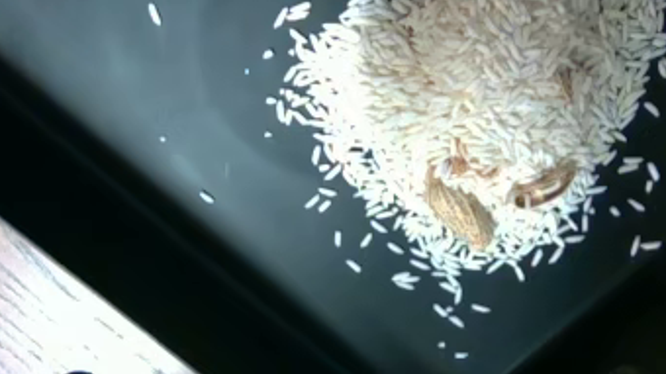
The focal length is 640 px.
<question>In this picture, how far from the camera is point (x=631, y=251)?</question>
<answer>21.2 cm</answer>
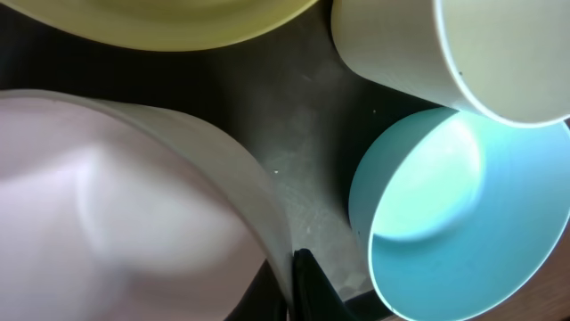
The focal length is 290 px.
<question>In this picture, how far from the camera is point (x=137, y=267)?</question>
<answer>13.3 cm</answer>
